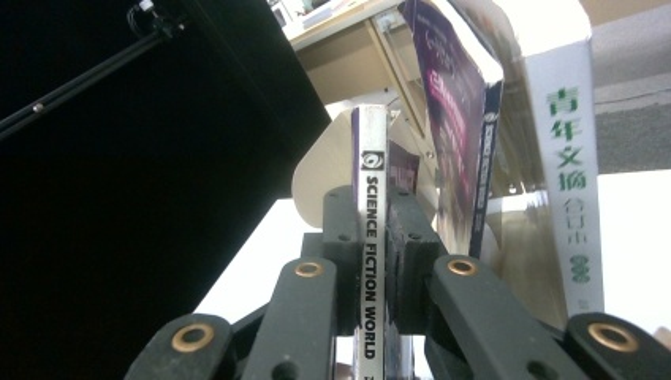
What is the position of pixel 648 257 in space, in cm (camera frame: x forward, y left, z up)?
(28.6, -26.2, -5.6)

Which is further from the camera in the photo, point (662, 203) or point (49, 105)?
point (49, 105)

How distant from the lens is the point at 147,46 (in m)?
1.26

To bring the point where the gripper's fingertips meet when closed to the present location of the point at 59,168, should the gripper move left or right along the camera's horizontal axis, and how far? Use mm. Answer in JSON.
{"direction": "left", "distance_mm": 856}

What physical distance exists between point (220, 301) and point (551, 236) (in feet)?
1.66

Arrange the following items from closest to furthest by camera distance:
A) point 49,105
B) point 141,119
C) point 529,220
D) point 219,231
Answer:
point 529,220 → point 49,105 → point 141,119 → point 219,231

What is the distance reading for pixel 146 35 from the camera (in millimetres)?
1264

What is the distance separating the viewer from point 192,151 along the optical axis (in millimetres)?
1381

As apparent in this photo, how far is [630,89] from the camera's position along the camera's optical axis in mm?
1368

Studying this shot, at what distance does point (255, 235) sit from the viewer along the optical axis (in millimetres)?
643

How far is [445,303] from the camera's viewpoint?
66mm

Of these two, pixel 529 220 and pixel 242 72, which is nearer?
pixel 529 220

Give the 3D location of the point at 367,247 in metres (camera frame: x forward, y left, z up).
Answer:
(0.090, -0.009, -0.015)

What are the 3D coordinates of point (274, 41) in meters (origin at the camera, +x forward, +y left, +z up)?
(1.362, 0.241, 0.589)

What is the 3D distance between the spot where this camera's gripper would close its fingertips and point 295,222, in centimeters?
50.4

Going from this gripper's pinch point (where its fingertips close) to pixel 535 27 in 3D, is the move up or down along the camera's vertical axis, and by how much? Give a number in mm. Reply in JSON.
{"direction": "up", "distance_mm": 60}

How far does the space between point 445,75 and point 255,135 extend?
1.47 metres

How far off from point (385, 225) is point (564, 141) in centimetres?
7.6

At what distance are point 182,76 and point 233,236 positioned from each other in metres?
0.69

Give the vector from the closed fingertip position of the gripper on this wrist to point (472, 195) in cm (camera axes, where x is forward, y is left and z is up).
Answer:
(5.7, -5.9, 0.4)

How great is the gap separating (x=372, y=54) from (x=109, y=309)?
1490 mm

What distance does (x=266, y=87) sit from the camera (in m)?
1.51

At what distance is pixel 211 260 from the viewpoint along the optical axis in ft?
4.63

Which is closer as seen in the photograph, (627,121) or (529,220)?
(529,220)

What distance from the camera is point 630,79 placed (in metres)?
1.41

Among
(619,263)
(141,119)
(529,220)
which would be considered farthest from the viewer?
(141,119)

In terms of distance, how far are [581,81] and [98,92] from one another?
1.38 metres
